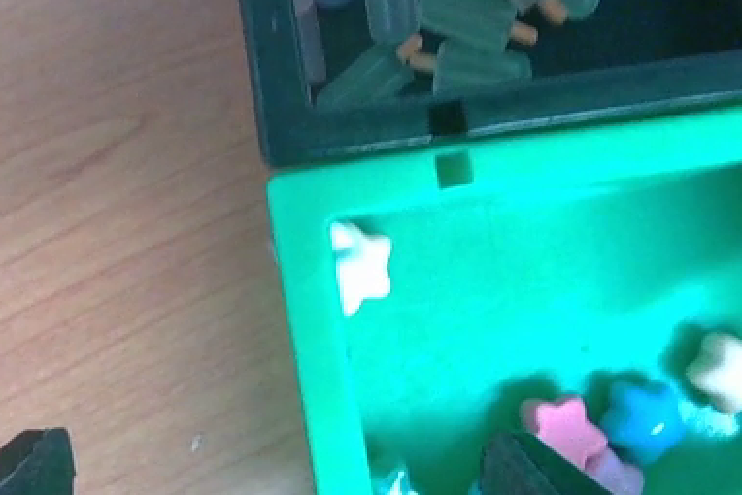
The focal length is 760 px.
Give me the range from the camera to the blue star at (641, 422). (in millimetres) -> approx. 208 mm
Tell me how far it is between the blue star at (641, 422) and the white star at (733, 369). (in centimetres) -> approx. 3.0 cm
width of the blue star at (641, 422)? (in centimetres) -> approx. 2.2 cm
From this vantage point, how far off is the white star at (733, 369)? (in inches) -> approx. 8.2 in
